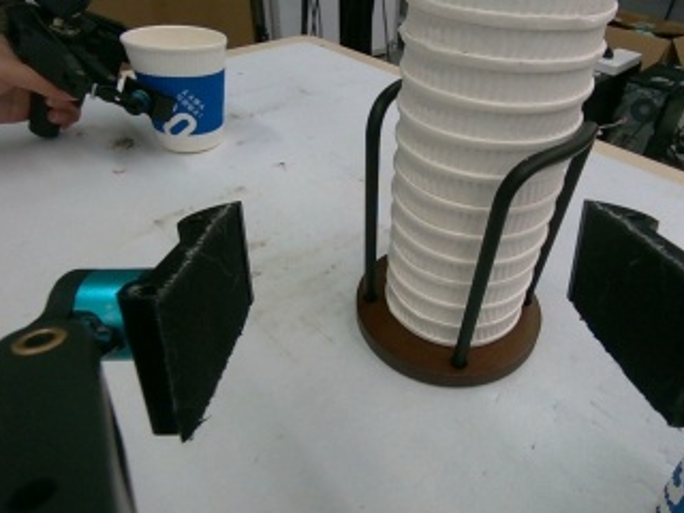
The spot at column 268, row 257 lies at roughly 317 millimeters from the camera.
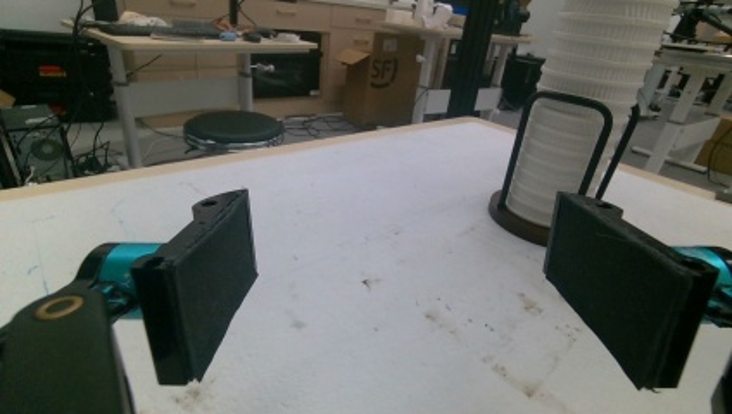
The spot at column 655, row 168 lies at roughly 2364 millimeters from the camera.
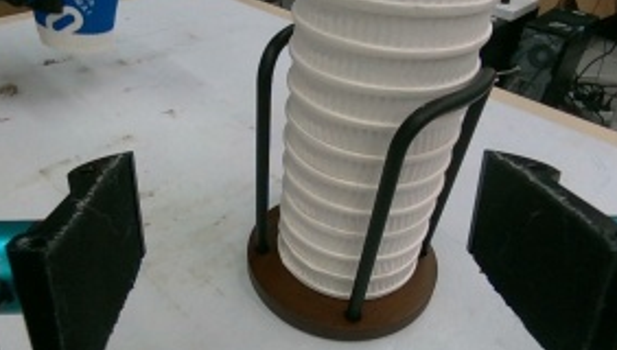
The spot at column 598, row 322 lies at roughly 78 millimeters from the camera.
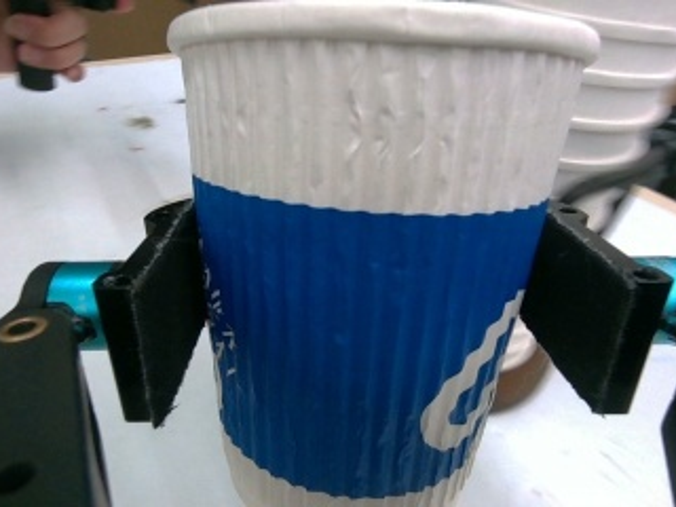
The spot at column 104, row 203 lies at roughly 326 millimeters from the camera.
